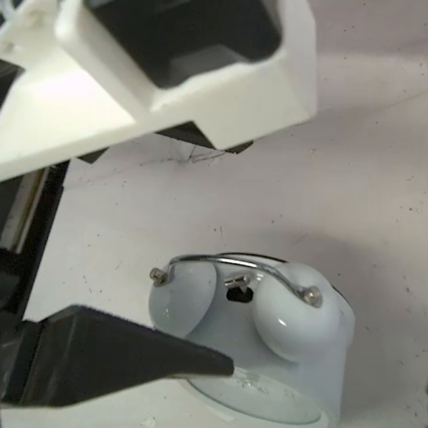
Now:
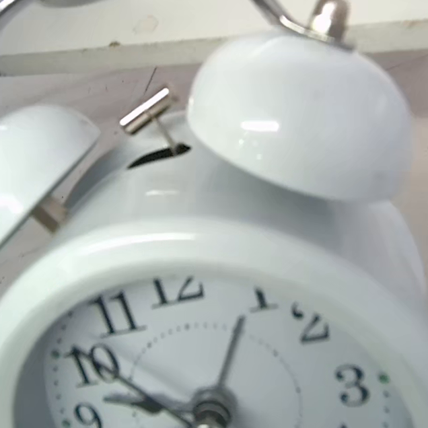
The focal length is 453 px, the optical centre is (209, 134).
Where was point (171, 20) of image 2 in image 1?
out of view
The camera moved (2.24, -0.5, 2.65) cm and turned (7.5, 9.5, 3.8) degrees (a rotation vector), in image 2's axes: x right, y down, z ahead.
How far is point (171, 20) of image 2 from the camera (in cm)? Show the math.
In image 1: out of view, so can't triangulate
Depth ≈ 18.5 cm
